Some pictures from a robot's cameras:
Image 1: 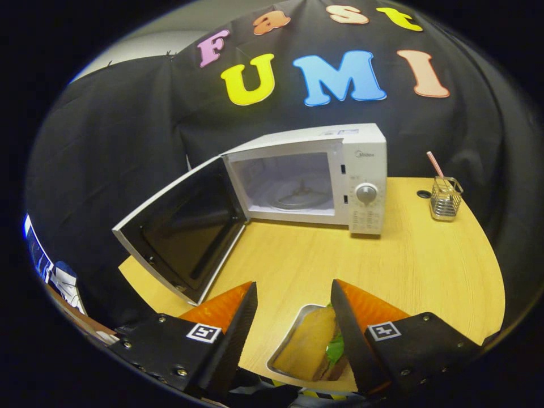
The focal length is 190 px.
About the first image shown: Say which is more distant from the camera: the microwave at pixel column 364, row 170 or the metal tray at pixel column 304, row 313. The more distant is the microwave.
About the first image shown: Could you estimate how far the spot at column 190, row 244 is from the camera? About 34.1 centimetres from the camera.
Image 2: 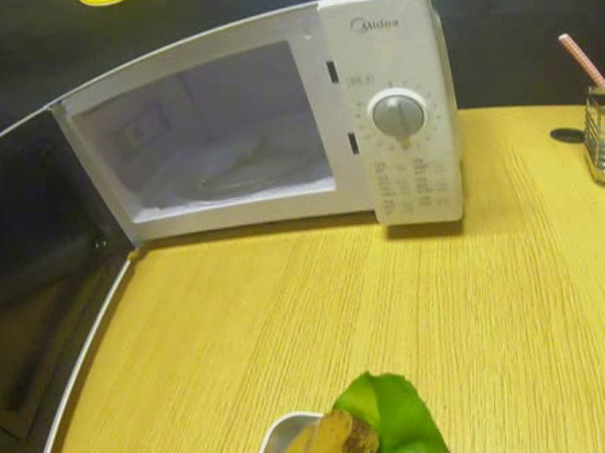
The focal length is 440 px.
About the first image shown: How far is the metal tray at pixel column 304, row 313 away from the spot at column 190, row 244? Roughly 25.8 centimetres.
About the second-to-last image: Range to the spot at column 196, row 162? Approximately 109.6 centimetres.
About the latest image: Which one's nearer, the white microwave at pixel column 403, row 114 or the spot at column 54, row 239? It's the white microwave at pixel column 403, row 114.
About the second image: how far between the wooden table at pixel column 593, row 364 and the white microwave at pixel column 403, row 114 Around 24.3 centimetres.
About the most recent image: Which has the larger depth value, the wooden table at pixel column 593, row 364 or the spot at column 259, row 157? The spot at column 259, row 157.
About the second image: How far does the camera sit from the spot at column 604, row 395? Approximately 20.5 centimetres.
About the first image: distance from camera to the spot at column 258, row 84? I'd estimate 68.8 centimetres.
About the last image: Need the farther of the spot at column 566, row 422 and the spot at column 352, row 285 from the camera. The spot at column 352, row 285, by depth.
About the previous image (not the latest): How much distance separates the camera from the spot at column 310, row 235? The spot at column 310, row 235 sits about 43.7 centimetres away.
